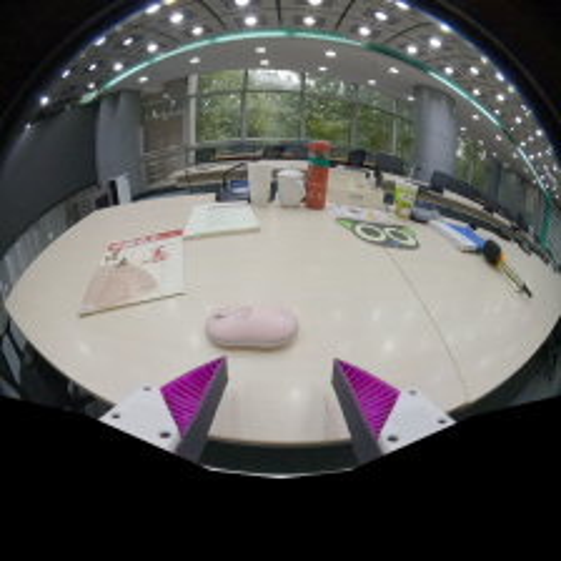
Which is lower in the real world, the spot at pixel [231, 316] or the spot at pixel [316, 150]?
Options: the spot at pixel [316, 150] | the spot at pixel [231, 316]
the spot at pixel [231, 316]
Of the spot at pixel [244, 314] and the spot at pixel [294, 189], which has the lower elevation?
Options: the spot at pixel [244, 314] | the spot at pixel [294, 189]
the spot at pixel [244, 314]
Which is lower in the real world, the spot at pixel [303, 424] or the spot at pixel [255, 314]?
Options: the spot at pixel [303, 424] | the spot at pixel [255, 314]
the spot at pixel [303, 424]
